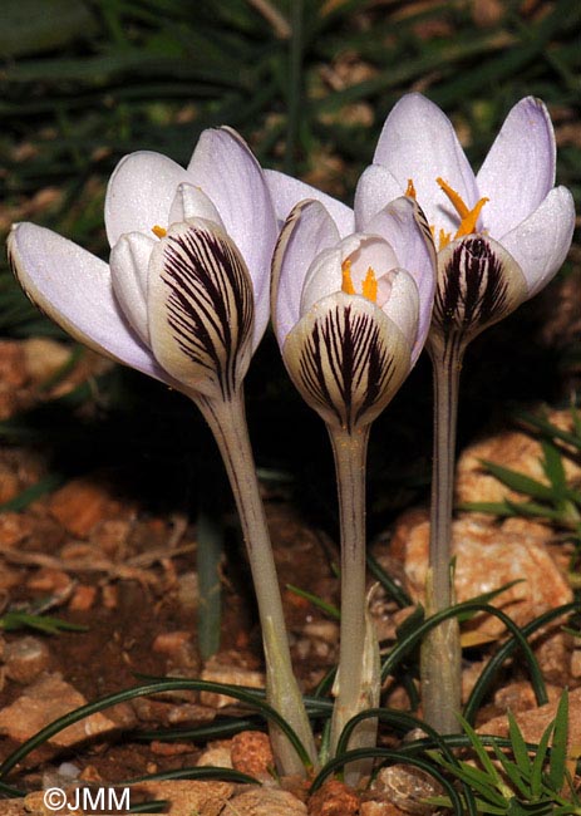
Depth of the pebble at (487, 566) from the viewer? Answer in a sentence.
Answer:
The pebble at (487, 566) sits about 23.8 cm away.
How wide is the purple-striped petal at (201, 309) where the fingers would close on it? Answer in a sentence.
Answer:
I'd say 1.0 cm.
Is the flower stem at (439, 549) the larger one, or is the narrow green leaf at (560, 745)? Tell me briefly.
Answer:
Going with the flower stem.
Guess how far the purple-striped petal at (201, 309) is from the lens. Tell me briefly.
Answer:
18.1 cm or so.
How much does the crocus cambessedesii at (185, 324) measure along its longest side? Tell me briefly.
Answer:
close to 6.7 cm
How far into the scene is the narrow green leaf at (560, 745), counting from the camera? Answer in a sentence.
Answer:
I'd say 19.2 cm.
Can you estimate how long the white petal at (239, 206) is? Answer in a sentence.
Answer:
I'd say 2.2 cm.
